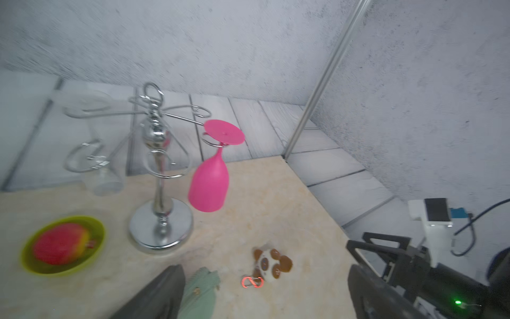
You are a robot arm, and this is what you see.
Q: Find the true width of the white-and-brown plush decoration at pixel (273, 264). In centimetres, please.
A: 10.3cm
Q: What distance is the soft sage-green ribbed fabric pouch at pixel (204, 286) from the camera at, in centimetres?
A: 38.2cm
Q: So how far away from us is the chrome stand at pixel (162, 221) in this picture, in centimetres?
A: 43.8cm
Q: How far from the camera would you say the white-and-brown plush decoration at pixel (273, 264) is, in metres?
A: 0.484m
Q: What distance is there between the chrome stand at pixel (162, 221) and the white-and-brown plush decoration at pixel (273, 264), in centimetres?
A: 30.6cm
